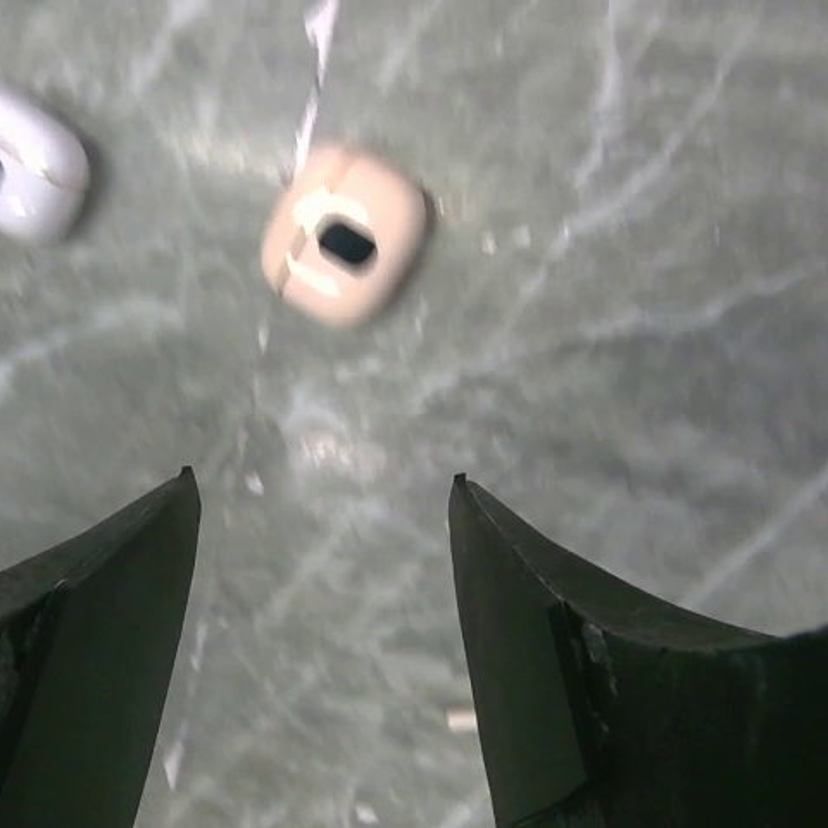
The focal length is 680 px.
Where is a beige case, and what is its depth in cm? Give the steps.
Pixel: (342, 257)
Edges: (296, 306), (389, 167)
Size in pixels = √((389 - 296)² + (306 - 167)²) = 167 px
True size ≈ 5.1 cm
Distance from the camera = focal length · true size / size in pixels = 680 · 5.1 / 167 = 20.8 cm
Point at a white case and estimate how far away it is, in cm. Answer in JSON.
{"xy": [14, 159], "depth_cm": 23.4}
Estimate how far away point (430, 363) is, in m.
0.231
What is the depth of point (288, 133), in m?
0.230
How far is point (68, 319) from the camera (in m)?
0.268
